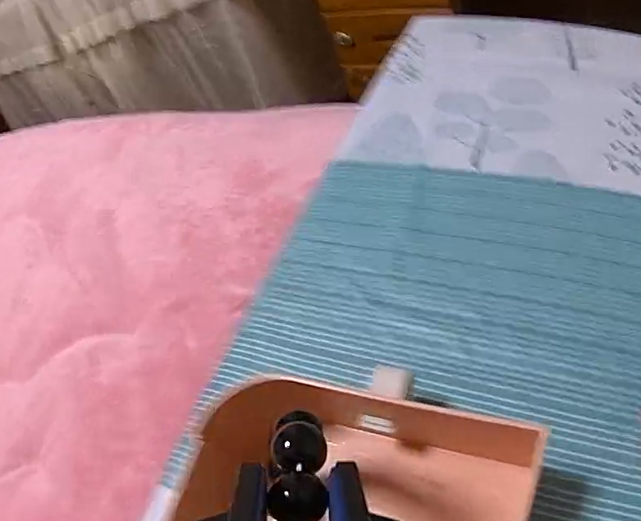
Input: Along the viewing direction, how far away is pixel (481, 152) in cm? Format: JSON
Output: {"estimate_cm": 30.6}
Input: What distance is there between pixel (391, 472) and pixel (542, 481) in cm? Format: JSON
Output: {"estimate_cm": 6.6}
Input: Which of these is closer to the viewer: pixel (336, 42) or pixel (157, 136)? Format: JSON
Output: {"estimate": "pixel (157, 136)"}
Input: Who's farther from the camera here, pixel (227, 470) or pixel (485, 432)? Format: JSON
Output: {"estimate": "pixel (227, 470)"}
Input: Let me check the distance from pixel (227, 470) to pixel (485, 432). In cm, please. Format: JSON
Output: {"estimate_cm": 11.1}
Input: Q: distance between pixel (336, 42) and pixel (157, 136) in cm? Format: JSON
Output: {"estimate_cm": 67.2}
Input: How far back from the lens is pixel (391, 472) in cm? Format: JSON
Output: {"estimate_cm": 19.9}
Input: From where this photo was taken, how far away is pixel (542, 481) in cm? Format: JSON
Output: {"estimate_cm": 18.0}
